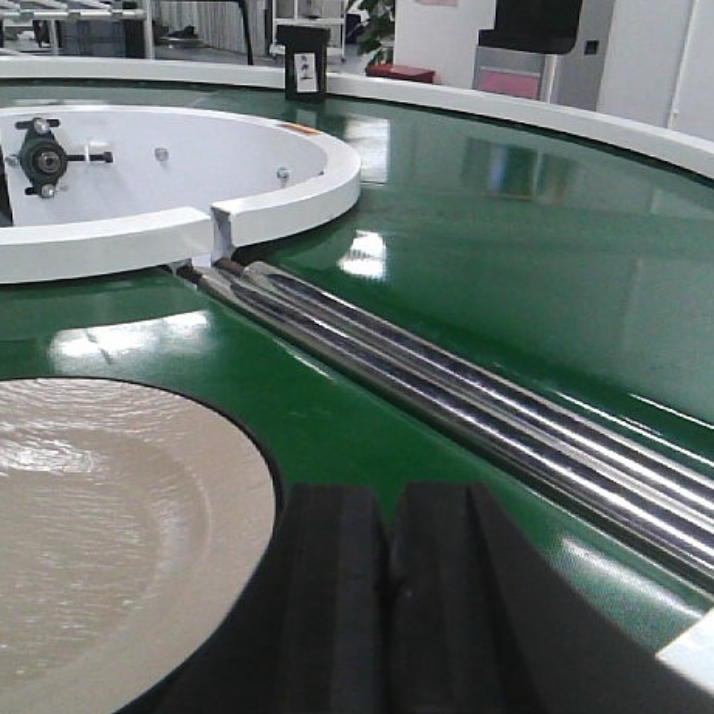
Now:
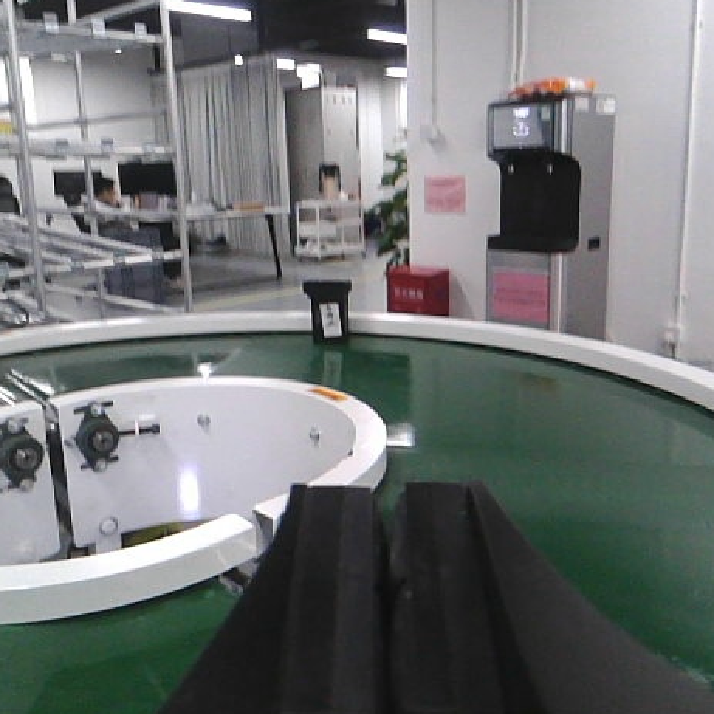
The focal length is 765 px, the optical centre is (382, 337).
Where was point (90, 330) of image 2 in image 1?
[38, 63]
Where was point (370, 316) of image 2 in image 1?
[349, 77]
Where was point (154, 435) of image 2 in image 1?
[106, 165]
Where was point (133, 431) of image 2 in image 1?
[83, 157]
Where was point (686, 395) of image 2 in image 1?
[680, 162]
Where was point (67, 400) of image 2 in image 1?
[7, 112]
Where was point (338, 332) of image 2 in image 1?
[313, 88]
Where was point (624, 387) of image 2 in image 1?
[616, 154]
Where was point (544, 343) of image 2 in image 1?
[534, 111]
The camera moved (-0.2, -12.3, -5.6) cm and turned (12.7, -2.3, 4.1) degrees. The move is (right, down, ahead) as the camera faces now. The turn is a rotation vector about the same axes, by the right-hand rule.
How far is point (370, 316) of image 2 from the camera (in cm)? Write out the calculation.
In image 1: (349, 77)
Lens distortion: small
With the camera's turn undone = (349, 77) rotated by (-12.7, 2.3, -4.1) degrees = (369, 257)
Parallax in y = 257 - 316 = -59 px
Pixels from centre = 257 - 337 = -80 px
Depth = (focal length × move down - pixels from centre × move ahead) / parallax = (765 × (-12.3) - (-80) × (-5.6)) / (-59) = (-9409.5 - 448) / (-59) = -9857.5 / (-59) = 167.1 cm
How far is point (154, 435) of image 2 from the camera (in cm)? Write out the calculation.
In image 1: (106, 165)
Lens distortion: small
With the camera's turn undone = (106, 165) rotated by (-12.7, 2.3, -4.1) degrees = (141, 357)
Parallax in y = 357 - 435 = -78 px
Pixels from centre = 357 - 337 = 20 px
Depth = (focal length × move down - pixels from centre × move ahead) / parallax = (765 × (-12.3) - 20 × (-5.6)) / (-78) = (-9409.5 - (-112)) / (-78) = -9297.5 / (-78) = 119.2 cm
